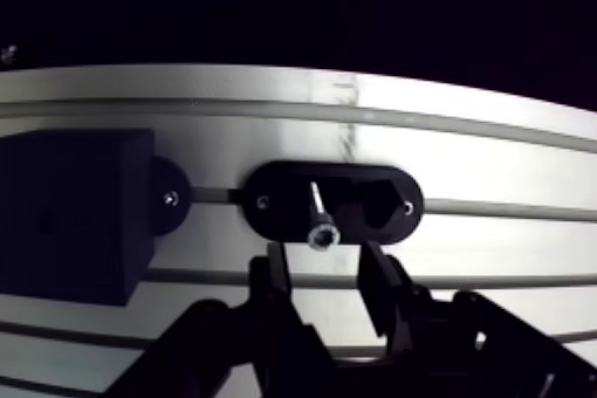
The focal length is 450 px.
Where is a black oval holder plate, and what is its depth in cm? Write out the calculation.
Location: (371, 193)
Opposite edges: (240, 200), (423, 204)
Apparent size = √((423 - 240)² + (204 - 200)²) = 183 px
Actual size ≈ 10.4 cm
Distance = focal length × actual size / apparent size = 450 × 10.4 / 183 = 25.6 cm
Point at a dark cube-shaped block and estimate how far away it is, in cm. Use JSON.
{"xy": [62, 178], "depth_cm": 18.1}
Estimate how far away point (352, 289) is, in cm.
27.1
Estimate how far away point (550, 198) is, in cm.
25.1
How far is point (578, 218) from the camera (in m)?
0.259
